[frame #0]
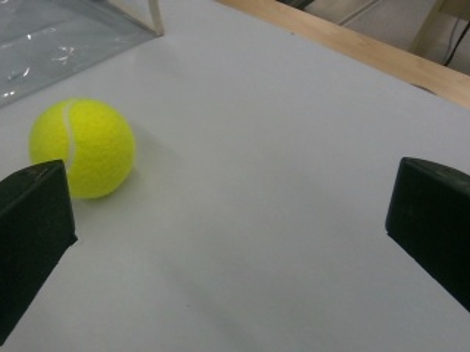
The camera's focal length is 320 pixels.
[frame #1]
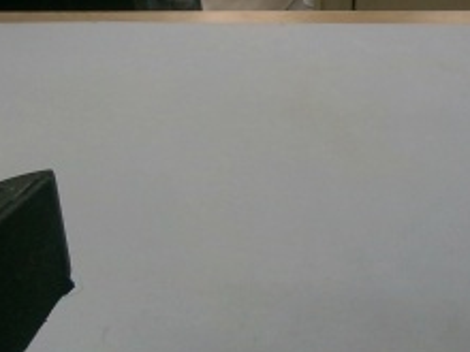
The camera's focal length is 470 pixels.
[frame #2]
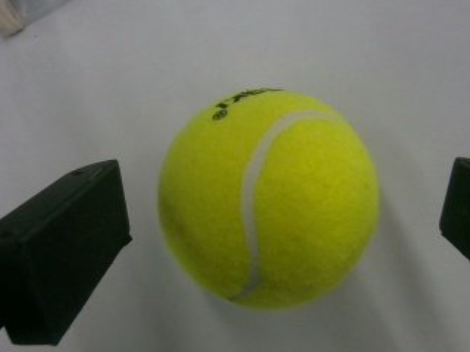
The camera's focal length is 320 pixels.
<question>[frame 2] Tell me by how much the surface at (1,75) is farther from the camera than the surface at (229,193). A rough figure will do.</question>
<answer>About 0.08 metres.</answer>
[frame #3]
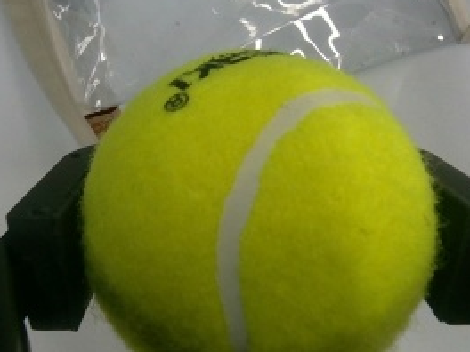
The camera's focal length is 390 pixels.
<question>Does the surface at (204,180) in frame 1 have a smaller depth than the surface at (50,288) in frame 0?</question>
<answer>No.</answer>
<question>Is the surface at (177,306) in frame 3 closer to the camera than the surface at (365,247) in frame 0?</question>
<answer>Yes.</answer>
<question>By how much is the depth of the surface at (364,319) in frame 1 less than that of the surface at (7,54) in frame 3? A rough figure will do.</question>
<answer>0.10 metres.</answer>
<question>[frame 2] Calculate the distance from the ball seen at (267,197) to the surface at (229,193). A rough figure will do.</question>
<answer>About 0.01 metres.</answer>
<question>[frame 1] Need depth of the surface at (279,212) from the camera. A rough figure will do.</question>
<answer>About 0.21 metres.</answer>
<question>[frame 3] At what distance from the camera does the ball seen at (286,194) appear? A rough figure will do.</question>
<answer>About 0.06 metres.</answer>
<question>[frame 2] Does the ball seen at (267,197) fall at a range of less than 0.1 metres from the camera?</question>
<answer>Yes.</answer>
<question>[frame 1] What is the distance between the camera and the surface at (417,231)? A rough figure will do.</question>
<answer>About 0.19 metres.</answer>
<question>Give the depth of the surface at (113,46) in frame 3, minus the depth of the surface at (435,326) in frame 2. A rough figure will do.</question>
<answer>0.13 metres.</answer>
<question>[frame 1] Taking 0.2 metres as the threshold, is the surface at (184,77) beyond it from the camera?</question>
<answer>Yes.</answer>
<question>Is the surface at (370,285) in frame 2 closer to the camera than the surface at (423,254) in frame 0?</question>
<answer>No.</answer>
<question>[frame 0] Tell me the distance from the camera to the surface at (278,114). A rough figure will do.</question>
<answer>About 0.29 metres.</answer>
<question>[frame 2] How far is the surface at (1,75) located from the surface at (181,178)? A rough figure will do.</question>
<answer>About 0.13 metres.</answer>
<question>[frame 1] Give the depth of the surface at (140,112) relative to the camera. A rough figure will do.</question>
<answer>About 0.31 metres.</answer>
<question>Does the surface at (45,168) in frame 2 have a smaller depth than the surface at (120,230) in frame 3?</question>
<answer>No.</answer>
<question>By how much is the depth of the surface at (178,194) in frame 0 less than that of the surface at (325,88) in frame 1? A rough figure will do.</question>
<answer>0.07 metres.</answer>
